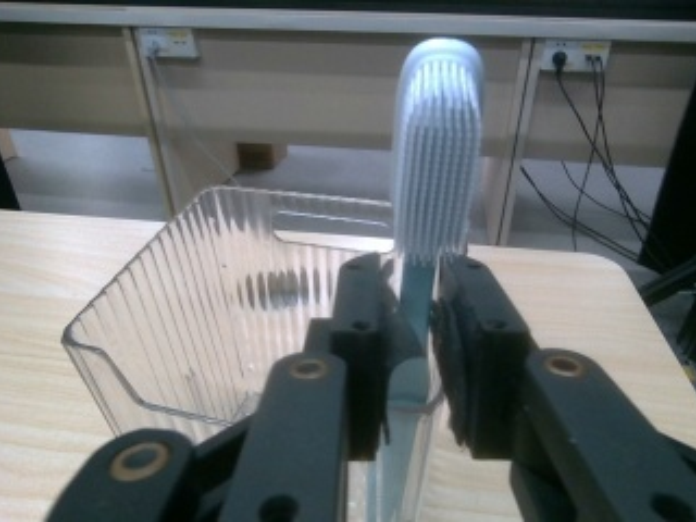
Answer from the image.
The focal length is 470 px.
Depth check: which is nearer the camera, pixel x=673, y=231 or pixel x=275, y=416?
pixel x=275, y=416
How far does pixel x=268, y=55 lie from the point of view of this shot, in m? Digits only.
1.316
What's the depth to pixel x=427, y=494, in m? Digits only.
0.204
What's the distance from my viewpoint to pixel x=679, y=246, in m? Digits only.
1.082
pixel x=148, y=183 vs pixel x=166, y=116, which is further away
pixel x=148, y=183
Straight-line distance, pixel x=673, y=231 to pixel x=275, y=416, in m? Digits only.
1.271
